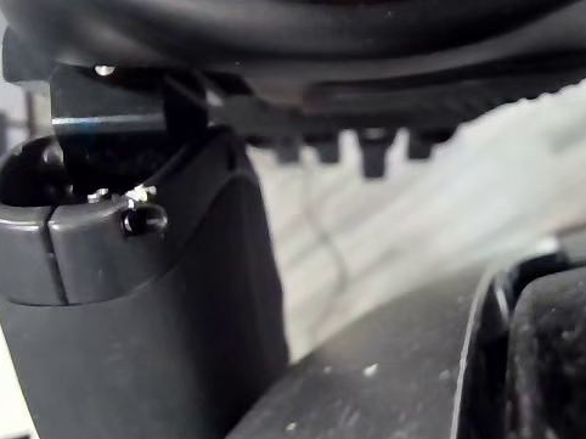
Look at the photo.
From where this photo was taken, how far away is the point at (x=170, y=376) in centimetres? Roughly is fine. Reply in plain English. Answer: The point at (x=170, y=376) sits 6 centimeters from the camera.
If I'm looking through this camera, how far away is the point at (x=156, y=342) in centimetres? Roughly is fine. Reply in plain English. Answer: From the viewpoint of this photo, the point at (x=156, y=342) is 6 centimeters away.
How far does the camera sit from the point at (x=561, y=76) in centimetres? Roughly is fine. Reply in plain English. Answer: The point at (x=561, y=76) sits 6 centimeters from the camera.
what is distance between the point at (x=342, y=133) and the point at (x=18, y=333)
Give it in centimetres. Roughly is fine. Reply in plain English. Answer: In the real scene, the point at (x=342, y=133) and the point at (x=18, y=333) are separated by 7 centimeters, point to point.
